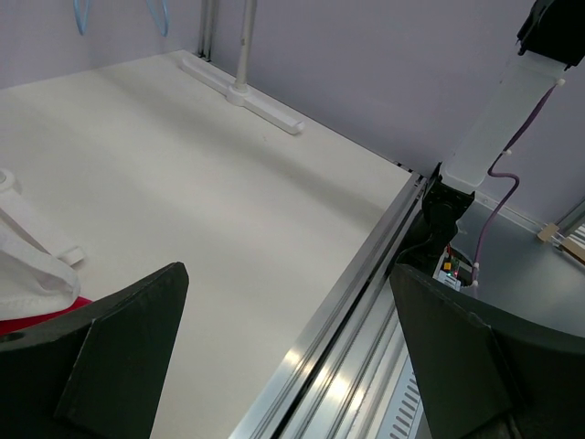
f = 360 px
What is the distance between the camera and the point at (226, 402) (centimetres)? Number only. 38.1
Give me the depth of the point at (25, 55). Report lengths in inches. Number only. 25.9
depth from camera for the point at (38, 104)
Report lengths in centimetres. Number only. 64.5
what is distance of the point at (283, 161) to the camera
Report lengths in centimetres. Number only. 72.1
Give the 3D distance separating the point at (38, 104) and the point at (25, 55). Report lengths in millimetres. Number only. 102
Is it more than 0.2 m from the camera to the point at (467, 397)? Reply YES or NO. NO
